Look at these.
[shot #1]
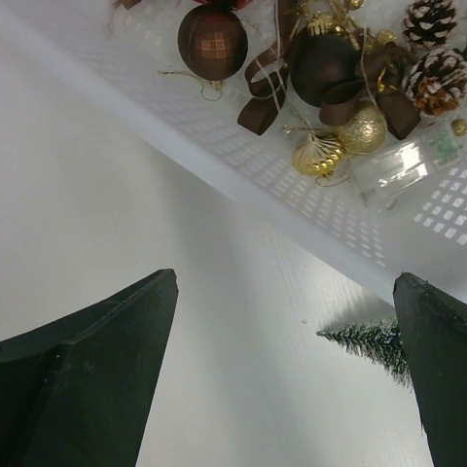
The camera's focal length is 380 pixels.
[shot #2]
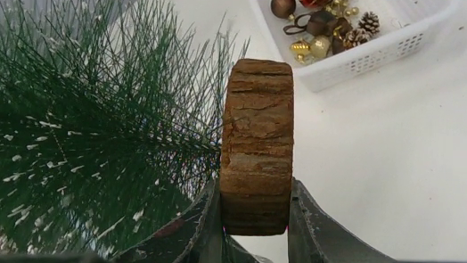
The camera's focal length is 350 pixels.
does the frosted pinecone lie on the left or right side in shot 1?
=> Right
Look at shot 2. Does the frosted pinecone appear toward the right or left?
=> Right
